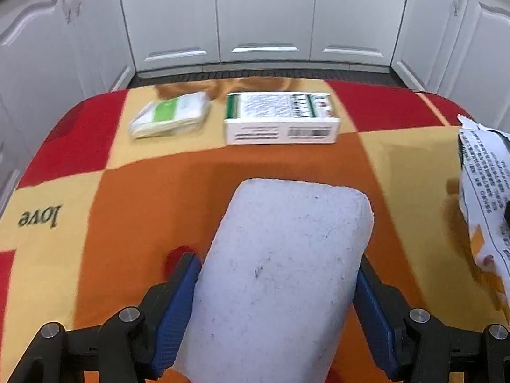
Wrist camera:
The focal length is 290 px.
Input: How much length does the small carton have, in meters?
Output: 0.101
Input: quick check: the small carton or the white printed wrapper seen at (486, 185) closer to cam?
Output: white printed wrapper
